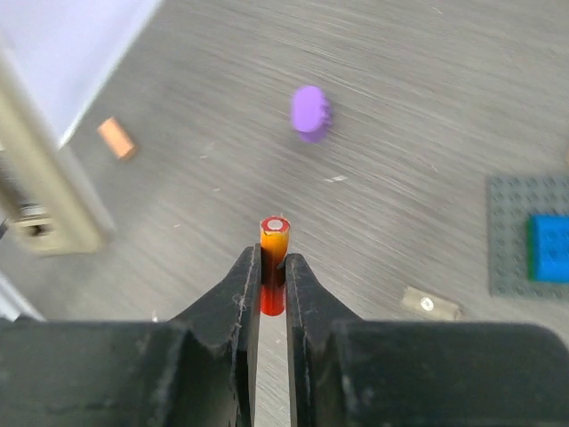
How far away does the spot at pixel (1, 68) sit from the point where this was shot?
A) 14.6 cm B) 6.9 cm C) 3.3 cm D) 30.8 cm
A) 14.6 cm
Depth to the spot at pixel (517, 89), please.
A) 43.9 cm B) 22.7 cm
A) 43.9 cm
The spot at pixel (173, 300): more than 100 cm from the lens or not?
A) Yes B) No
B) No
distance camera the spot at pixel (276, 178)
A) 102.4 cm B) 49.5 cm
B) 49.5 cm
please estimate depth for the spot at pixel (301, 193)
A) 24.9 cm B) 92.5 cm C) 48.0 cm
C) 48.0 cm
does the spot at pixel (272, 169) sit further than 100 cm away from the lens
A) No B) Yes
A) No
